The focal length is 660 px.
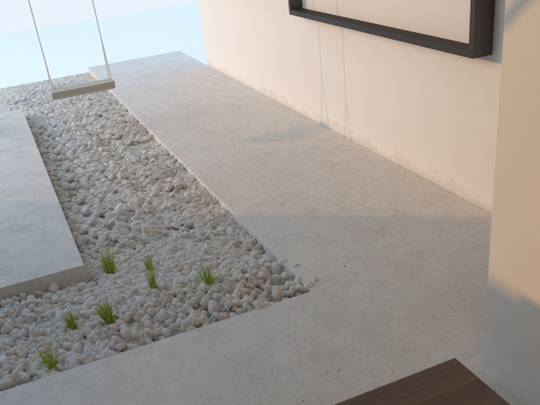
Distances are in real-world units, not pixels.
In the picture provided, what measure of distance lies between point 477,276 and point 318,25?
2377mm

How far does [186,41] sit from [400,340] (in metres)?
11.0

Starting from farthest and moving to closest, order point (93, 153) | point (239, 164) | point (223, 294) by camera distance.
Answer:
point (93, 153) → point (239, 164) → point (223, 294)

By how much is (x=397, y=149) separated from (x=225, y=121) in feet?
5.48

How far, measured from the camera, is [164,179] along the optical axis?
4300 millimetres

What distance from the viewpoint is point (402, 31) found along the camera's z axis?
3.53 m

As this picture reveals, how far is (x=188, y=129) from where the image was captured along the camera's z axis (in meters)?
5.08

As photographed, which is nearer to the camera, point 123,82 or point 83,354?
point 83,354

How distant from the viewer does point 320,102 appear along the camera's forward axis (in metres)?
4.78

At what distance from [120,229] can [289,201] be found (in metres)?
0.92

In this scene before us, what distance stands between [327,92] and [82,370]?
9.25ft

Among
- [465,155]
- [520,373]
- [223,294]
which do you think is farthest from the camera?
[465,155]

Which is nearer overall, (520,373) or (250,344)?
(520,373)

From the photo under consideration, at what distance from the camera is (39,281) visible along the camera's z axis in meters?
3.02

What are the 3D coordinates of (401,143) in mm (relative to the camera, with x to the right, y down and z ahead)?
(767, -340, 3895)

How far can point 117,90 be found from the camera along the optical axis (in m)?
6.50

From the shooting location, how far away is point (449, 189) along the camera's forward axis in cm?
354

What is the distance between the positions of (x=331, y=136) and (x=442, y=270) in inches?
76.7

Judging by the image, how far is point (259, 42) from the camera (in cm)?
557

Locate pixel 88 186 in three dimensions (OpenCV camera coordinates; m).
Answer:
(-1.15, -0.10, 4.26)

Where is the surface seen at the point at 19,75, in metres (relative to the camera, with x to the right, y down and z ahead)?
(-4.14, -2.07, 11.26)

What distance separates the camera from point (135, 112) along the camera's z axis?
5685 millimetres

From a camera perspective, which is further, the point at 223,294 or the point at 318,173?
the point at 318,173
